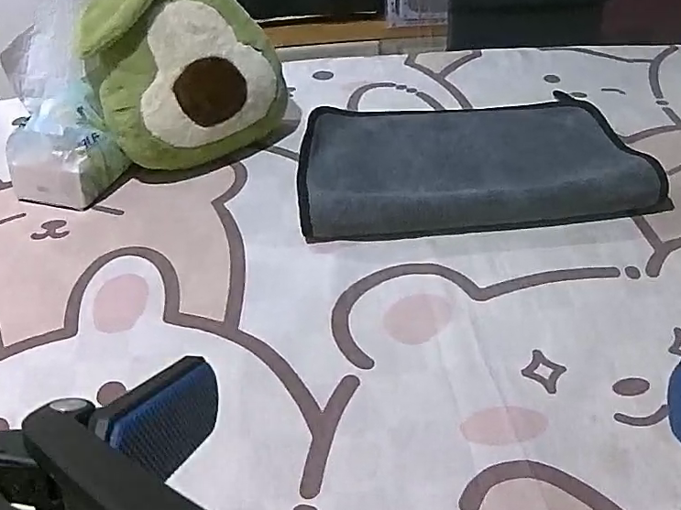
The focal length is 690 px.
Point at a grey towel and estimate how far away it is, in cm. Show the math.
Pixel: (400, 174)
Edges: (298, 176), (647, 155)
Size in pixels = √((647 − 298)² + (176 − 155)²) = 350 px
Actual size ≈ 29.6 cm
Depth = focal length × actual size ÷ size in pixels = 690 × 29.6 ÷ 350 = 58.4 cm
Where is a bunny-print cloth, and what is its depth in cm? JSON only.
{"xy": [456, 393], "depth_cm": 39.5}
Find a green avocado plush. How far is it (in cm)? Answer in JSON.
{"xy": [181, 70], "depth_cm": 55.5}
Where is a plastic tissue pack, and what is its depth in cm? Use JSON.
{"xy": [65, 157], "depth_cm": 51.3}
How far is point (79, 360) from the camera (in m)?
0.397
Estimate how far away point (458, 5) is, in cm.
139.6
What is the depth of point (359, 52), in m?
2.281
